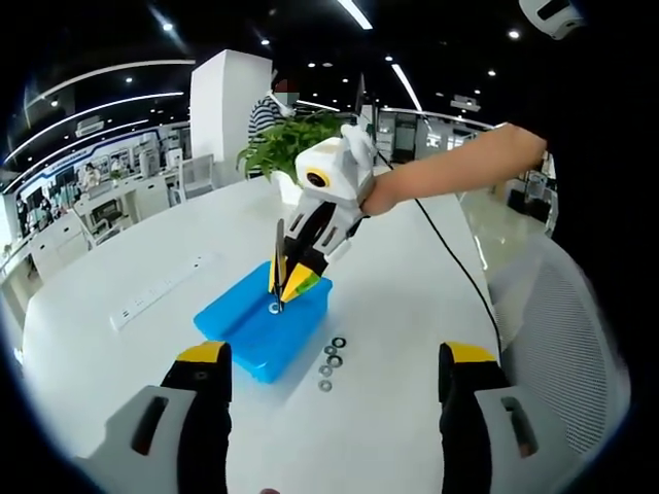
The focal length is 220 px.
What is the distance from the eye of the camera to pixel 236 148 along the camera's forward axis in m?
2.72

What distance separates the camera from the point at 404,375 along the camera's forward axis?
0.728 feet

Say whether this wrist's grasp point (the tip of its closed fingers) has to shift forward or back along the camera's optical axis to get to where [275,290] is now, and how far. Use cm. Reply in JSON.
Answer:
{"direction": "forward", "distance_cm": 11.7}

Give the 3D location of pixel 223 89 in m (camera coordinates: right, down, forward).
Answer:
(-1.549, -2.238, 2.163)

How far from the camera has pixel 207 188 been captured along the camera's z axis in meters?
2.18

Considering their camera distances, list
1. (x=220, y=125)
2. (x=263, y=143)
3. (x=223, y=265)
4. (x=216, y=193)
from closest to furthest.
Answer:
1. (x=223, y=265)
2. (x=263, y=143)
3. (x=216, y=193)
4. (x=220, y=125)

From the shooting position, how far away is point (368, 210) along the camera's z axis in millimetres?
258

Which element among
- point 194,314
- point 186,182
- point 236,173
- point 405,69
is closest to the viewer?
point 194,314

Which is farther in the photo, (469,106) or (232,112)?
(469,106)

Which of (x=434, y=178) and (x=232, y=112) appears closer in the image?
(x=434, y=178)

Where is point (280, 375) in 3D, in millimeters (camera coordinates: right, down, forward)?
(-63, 152, 222)

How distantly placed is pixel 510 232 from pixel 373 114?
9.255ft

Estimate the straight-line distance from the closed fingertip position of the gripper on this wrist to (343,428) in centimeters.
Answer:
13.6

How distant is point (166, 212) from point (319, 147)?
35.56 inches

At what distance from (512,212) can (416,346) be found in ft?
16.96

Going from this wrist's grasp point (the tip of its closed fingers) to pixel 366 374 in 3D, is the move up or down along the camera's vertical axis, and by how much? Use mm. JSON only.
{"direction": "down", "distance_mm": 93}

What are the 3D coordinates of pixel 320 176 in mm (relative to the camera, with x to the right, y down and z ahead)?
(-13, -69, 204)

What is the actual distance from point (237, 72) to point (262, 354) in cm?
362.2

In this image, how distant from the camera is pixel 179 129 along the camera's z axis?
3.94 m

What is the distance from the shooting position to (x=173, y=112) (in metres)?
3.66

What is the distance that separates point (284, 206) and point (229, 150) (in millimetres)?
2616

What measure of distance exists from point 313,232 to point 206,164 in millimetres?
2527

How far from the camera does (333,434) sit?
15.8 centimetres

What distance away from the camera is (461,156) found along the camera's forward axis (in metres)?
0.24

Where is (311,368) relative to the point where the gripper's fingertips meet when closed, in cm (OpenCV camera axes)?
(-3.1, 8.8, 11.7)

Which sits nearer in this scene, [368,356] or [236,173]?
[368,356]

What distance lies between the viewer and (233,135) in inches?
102.46
